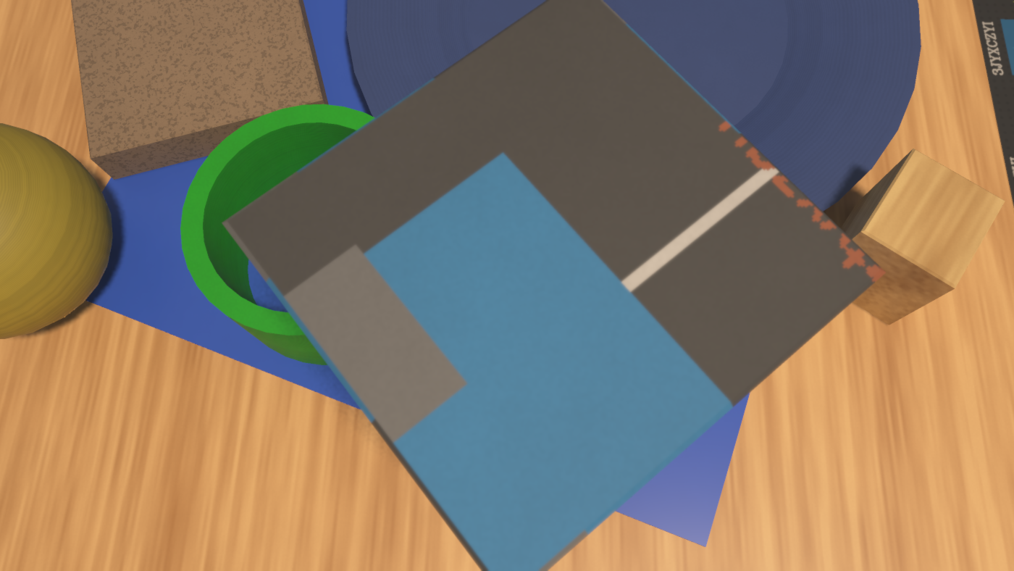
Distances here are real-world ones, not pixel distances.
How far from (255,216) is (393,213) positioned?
0.067 feet

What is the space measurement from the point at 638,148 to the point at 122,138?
0.27 meters

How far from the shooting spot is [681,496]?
283mm

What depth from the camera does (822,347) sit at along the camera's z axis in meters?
0.30

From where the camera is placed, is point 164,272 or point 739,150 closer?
point 739,150

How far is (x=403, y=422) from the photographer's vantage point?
98 millimetres

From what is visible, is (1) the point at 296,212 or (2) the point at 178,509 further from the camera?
(2) the point at 178,509

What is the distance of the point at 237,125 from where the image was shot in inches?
12.47

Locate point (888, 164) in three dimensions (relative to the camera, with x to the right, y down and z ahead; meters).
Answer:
(0.170, -0.054, 0.329)

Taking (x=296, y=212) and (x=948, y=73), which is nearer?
(x=296, y=212)

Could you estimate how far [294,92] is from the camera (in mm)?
317

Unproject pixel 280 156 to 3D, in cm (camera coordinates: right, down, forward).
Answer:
(-9.1, -5.2, 29.7)

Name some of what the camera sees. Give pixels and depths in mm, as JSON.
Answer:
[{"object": "box", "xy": [548, 276], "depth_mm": 105}]

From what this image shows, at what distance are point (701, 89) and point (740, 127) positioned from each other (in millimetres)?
25

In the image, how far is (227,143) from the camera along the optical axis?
279 millimetres

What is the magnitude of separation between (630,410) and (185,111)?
11.05 inches

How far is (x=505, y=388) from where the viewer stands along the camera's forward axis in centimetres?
10.0

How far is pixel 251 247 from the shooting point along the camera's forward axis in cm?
10.7
